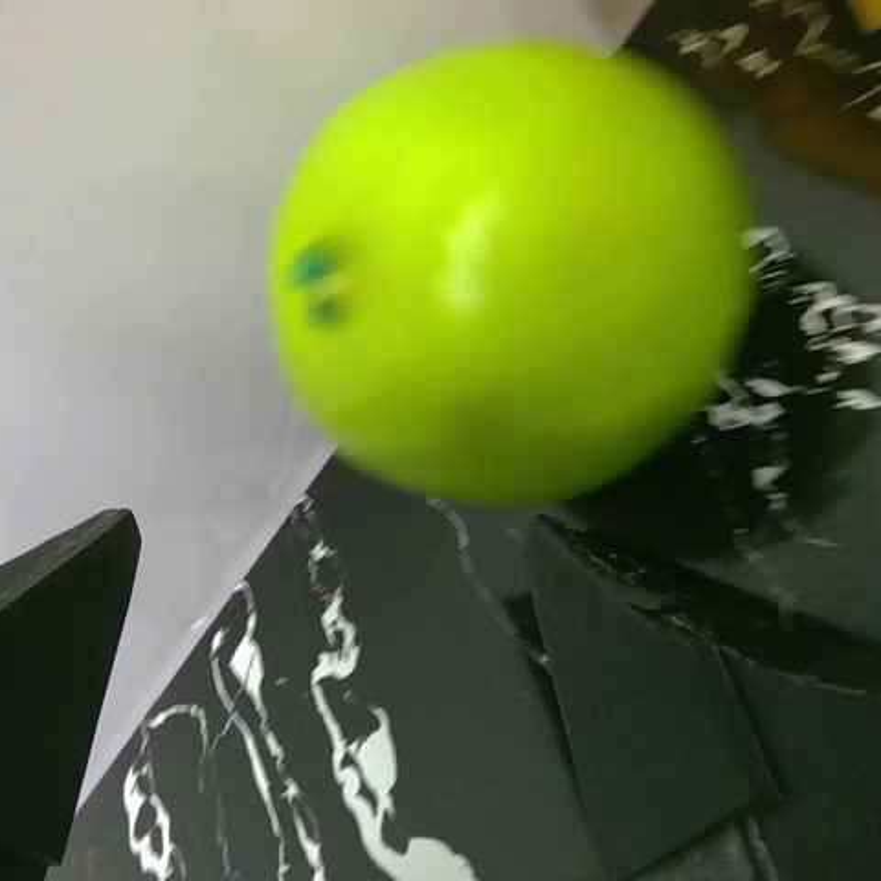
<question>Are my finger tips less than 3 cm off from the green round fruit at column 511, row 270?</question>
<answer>no</answer>
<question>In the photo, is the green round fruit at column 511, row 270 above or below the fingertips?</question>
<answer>above</answer>
